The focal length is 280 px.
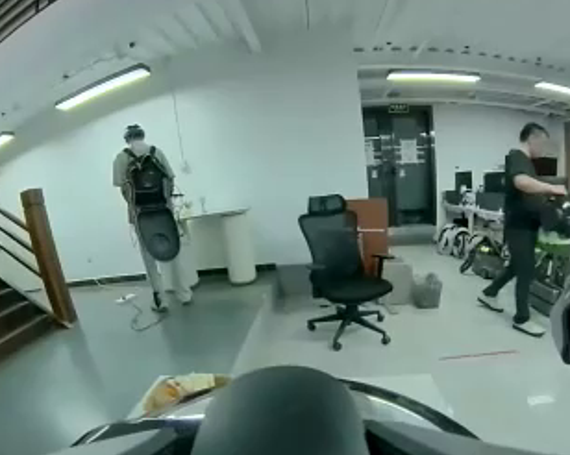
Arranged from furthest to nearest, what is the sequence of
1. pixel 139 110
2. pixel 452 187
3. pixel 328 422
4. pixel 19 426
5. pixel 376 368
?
pixel 452 187 → pixel 139 110 → pixel 376 368 → pixel 19 426 → pixel 328 422

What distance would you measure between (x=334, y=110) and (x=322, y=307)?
2054 millimetres

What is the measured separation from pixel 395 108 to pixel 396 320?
4.178 m

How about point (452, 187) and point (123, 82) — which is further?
point (452, 187)

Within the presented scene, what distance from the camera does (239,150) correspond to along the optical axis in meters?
3.066

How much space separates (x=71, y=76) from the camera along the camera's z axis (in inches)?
102.85

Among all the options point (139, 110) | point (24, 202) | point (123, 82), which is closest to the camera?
point (24, 202)

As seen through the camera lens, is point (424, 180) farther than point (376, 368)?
Yes

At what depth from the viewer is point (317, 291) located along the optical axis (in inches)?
80.54

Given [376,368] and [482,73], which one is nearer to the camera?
[376,368]

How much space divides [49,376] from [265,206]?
2.546m

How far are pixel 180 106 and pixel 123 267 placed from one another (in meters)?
2.137

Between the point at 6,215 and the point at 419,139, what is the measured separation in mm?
6430

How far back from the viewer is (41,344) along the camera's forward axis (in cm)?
166.5

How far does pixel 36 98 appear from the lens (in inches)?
106.84

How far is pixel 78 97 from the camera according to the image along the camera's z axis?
8.237 ft

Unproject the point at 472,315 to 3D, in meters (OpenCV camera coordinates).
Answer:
(1.724, 0.715, 2.214)

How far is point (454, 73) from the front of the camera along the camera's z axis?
310.7 cm

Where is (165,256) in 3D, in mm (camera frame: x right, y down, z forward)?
(-971, 208, 2155)

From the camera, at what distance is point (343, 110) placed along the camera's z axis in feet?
9.694

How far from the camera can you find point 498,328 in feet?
6.364

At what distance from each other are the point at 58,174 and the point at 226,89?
253.6 cm

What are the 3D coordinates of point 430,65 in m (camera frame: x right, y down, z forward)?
(1.895, -2.201, 3.425)
